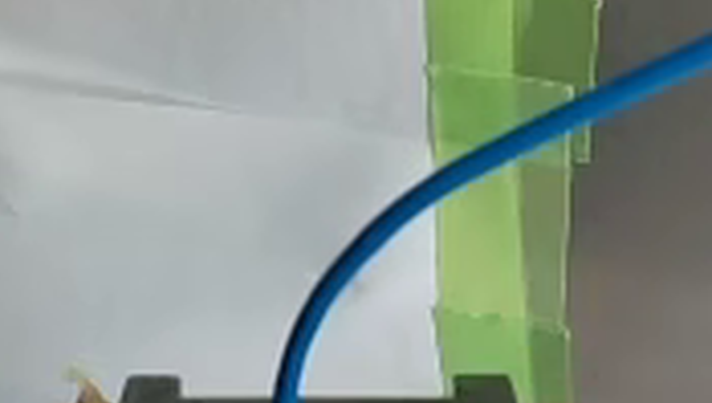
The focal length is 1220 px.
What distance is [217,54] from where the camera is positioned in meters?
0.362

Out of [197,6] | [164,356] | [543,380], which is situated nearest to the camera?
[197,6]

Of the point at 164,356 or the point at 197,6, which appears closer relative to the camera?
the point at 197,6

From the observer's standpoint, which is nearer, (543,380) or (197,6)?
(197,6)

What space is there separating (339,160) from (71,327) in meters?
0.177

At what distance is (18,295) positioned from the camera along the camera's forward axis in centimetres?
49.5

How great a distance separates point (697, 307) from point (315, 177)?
118 mm

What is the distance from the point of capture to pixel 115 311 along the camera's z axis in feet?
1.539

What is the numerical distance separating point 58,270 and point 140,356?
46 millimetres

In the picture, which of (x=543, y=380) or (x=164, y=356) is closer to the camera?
(x=543, y=380)

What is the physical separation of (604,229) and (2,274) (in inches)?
10.25

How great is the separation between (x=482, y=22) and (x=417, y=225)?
0.077m

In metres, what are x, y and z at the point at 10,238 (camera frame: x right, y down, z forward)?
(-0.136, 0.014, 0.476)

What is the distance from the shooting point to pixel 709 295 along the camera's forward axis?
0.348m

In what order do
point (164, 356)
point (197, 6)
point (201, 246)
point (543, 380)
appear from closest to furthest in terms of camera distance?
point (197, 6) < point (543, 380) < point (201, 246) < point (164, 356)

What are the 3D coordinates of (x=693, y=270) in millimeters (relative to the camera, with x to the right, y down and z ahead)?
(93, 19, 344)

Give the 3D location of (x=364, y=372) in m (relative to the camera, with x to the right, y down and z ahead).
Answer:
(0.003, 0.060, 0.425)

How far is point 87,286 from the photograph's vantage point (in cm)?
46.9

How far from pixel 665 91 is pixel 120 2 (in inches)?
6.36

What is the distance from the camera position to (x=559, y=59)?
313 mm

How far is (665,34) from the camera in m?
0.299

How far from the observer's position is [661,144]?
0.320 m

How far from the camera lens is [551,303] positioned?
37.1 centimetres
